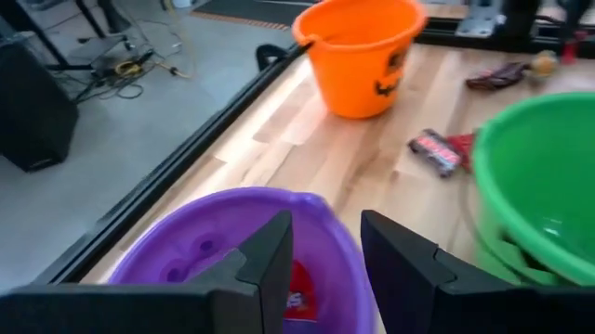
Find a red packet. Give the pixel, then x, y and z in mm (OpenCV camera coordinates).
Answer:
(297, 292), at (-2, 98, 239)

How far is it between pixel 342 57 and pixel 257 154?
18.0 centimetres

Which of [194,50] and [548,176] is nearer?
[548,176]

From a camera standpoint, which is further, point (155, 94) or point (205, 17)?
point (205, 17)

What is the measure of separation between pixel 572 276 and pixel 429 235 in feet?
0.535

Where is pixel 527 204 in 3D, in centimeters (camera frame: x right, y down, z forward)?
(21.7, 3.3, 28.5)

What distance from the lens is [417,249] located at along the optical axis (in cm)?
7.4

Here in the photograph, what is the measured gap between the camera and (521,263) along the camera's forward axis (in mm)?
202

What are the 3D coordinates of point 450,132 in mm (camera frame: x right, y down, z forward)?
(204, -51, 407)

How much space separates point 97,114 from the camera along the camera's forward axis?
227.7 cm

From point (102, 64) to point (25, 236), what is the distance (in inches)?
73.26

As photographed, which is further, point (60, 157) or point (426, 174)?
point (60, 157)

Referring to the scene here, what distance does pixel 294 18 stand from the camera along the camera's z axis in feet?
9.309

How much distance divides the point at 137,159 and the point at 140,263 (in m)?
1.869

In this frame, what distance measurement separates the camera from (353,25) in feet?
1.510

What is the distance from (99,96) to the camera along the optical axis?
2.474 m

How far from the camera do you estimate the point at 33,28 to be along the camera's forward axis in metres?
2.382

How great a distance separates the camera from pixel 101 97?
8.015ft
